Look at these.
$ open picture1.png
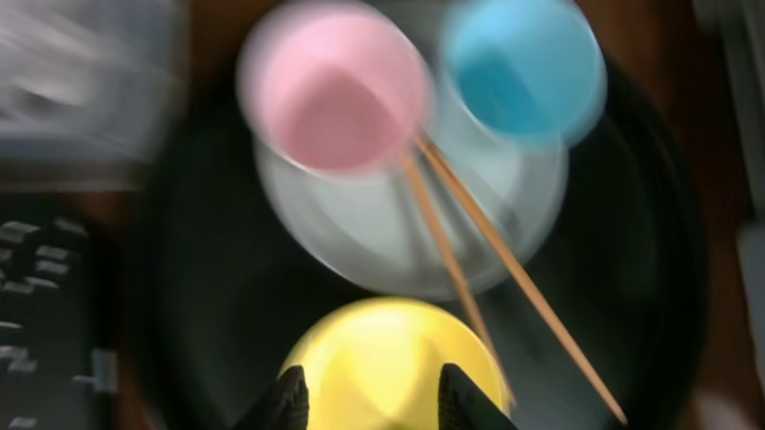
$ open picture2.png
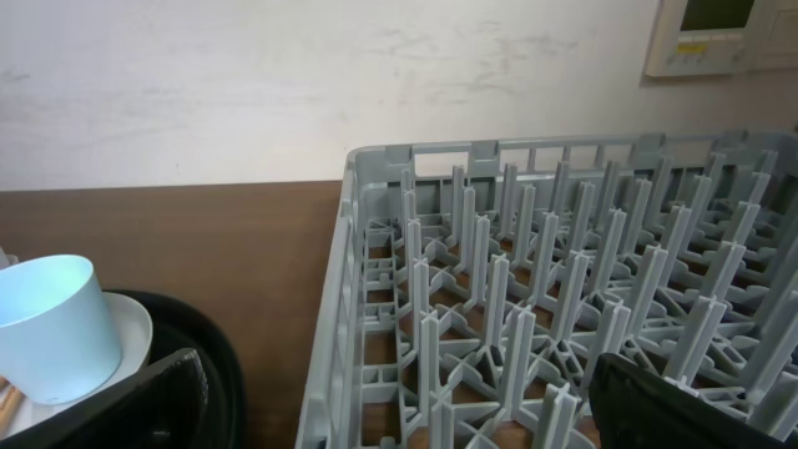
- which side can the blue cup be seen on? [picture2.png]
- Left.
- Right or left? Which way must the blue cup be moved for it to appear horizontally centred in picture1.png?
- Left.
